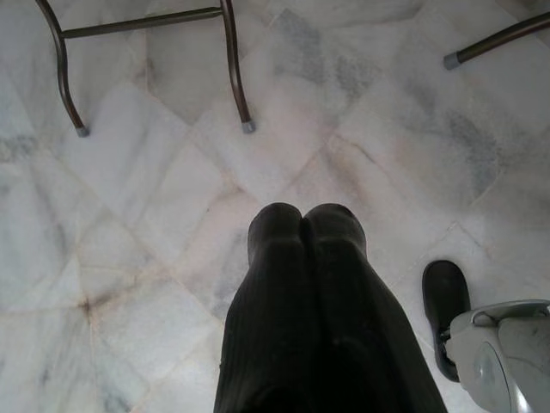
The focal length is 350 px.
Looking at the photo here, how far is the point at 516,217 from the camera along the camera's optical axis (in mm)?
579

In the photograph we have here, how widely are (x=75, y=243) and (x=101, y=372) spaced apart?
30.9cm

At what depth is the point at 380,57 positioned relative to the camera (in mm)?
672

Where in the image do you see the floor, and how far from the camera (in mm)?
(128, 173), 831 mm

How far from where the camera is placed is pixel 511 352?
26.6 centimetres

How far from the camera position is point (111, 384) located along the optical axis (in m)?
0.79

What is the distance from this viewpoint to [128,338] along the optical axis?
2.572ft

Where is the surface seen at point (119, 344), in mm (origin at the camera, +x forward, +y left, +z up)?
(791, 350, -309)

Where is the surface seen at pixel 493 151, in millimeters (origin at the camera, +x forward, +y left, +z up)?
(597, -368, 93)

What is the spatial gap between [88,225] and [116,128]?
245mm

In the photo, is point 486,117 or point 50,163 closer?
point 486,117

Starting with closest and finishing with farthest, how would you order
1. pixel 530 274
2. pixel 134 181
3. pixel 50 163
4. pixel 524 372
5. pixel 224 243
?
pixel 524 372
pixel 530 274
pixel 224 243
pixel 134 181
pixel 50 163

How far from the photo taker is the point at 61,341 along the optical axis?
0.85m

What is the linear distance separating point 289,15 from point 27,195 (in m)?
0.81

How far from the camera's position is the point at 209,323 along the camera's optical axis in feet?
2.36

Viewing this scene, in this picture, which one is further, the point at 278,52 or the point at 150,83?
the point at 150,83

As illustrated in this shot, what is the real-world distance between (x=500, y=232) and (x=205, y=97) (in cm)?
62.9

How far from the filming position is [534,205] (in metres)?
0.57
